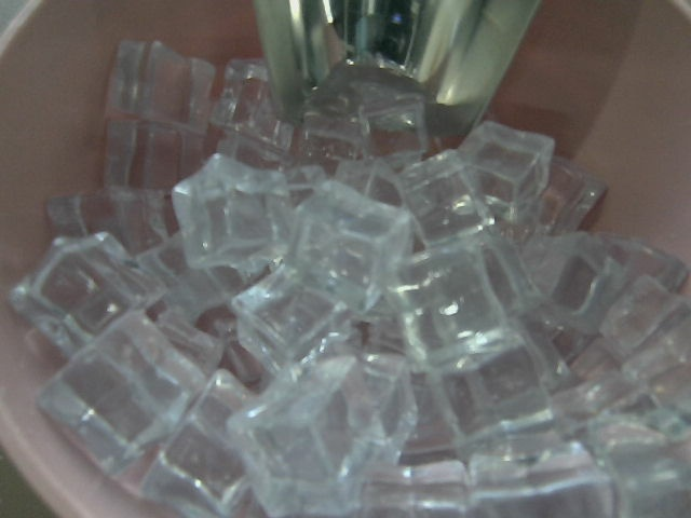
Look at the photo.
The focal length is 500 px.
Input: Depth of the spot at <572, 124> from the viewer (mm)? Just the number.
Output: 181
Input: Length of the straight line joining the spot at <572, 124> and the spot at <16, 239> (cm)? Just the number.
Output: 18.1
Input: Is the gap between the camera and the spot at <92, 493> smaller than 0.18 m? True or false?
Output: True
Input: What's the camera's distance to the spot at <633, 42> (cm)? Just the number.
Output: 16.1
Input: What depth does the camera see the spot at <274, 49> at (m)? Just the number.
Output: 0.151
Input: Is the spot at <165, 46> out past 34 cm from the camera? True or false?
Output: False
